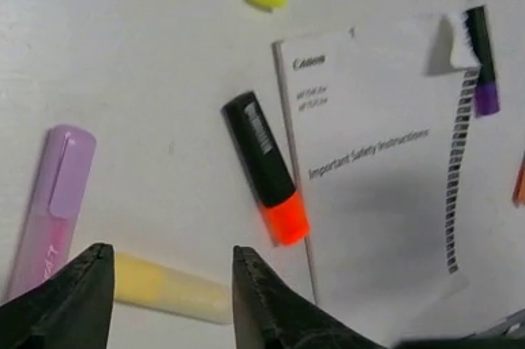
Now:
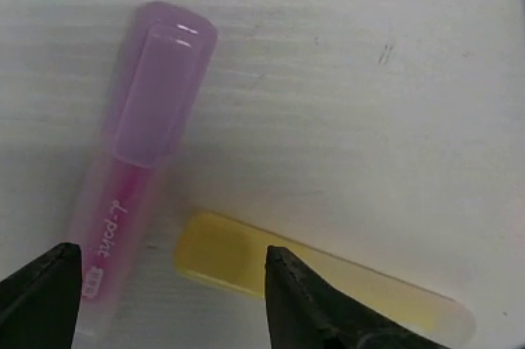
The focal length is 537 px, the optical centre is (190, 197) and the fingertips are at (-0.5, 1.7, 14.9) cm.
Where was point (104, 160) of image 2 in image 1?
[40, 221]
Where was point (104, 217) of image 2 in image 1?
[44, 259]
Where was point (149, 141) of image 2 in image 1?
[72, 201]
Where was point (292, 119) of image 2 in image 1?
[133, 187]
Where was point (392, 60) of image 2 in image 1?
[174, 151]
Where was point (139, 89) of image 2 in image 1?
[66, 170]
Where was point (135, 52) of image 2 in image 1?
[57, 151]
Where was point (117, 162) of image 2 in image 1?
[51, 219]
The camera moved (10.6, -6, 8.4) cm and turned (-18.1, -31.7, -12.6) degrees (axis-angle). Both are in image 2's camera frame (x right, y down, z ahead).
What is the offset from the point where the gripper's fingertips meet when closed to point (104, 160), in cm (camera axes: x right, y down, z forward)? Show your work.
In image 1: (40, 221)
Lens distortion: small
With the camera's turn undone = (40, 221) rotated by (18.1, 31.7, 12.6) degrees = (364, 43)
Disparity in x = 364 - 104 = 260 px
Pixels from centre = 364 - 190 = 174 px
Depth = (focal length · move right - pixels from centre · move ahead) / disparity = (537 · 10.6 - 174 · 8.4) / 260 = (5692.2 - 1461.6) / 260 = 4230.6 / 260 = 16.3 cm
Right of the camera = (x - centre x) · depth / focal length = (104 - 190) · 16.3 / 537 = -2.6 cm
Down from the camera = (y - centre y) · depth / focal length = (160 - 197) · 16.3 / 537 = -1.1 cm
From the fingertips = (right, down, depth) - fingertips = (-2.6, -1.1, 16.3) - (-0.5, 1.7, 14.9) = (-2.1, -2.8, 1.4) cm
Would the fingertips close on that exact spot? no
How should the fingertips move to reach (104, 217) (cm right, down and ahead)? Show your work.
In image 1: (44, 259)
Lens distortion: small
With the camera's turn undone = (44, 259) rotated by (18.1, 31.7, 12.6) degrees = (359, 84)
Disparity in x = 359 - 104 = 255 px
Pixels from centre = 359 - 190 = 169 px
Depth = (focal length · move right - pixels from centre · move ahead) / disparity = (537 · 10.6 - 169 · 8.4) / 255 = (5692.2 - 1419.6) / 255 = 4272.6 / 255 = 16.8 cm
Right of the camera = (x - centre x) · depth / focal length = (104 - 190) · 16.8 / 537 = -2.7 cm
Down from the camera = (y - centre y) · depth / focal length = (217 - 197) · 16.8 / 537 = 0.6 cm
From the fingertips = (right, down, depth) - fingertips = (-2.7, 0.6, 16.8) - (-0.5, 1.7, 14.9) = (-2.2, -1.1, 1.9) cm
Would the fingertips close on that exact spot? no
